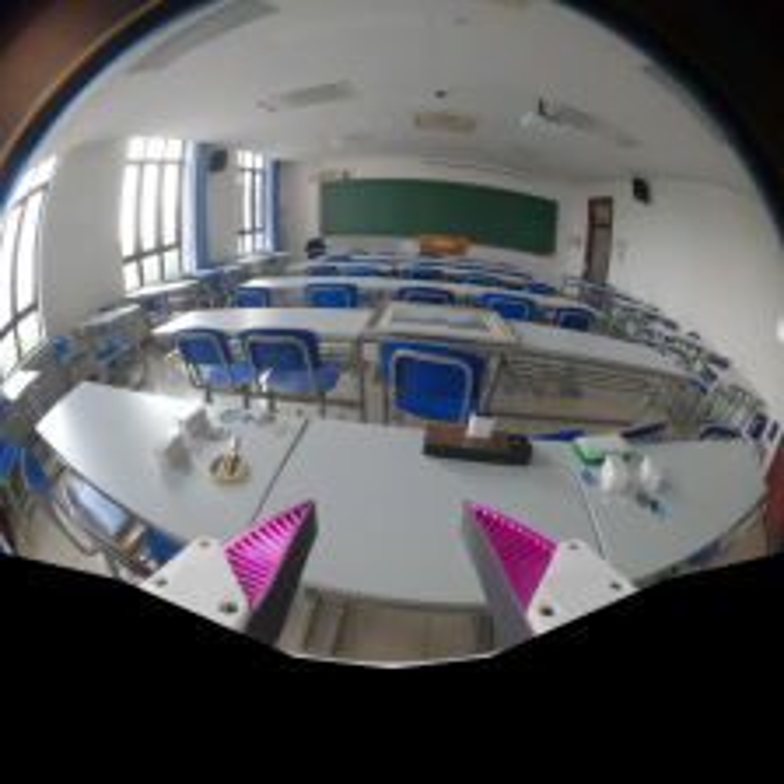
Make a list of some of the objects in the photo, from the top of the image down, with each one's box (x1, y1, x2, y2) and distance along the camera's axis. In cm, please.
1. green chalkboard: [322, 178, 556, 256], 587.9 cm
2. blue chair: [304, 284, 357, 308], 208.7 cm
3. blue chair: [231, 287, 273, 308], 197.9 cm
4. blue chair: [480, 294, 536, 322], 193.2 cm
5. framed picture: [364, 301, 514, 343], 136.9 cm
6. blue chair: [553, 308, 595, 332], 188.6 cm
7. blue chair: [175, 329, 256, 410], 129.4 cm
8. blue chair: [238, 329, 340, 416], 127.6 cm
9. blue chair: [382, 343, 486, 424], 113.5 cm
10. yellow tape dispenser: [210, 434, 248, 483], 53.5 cm

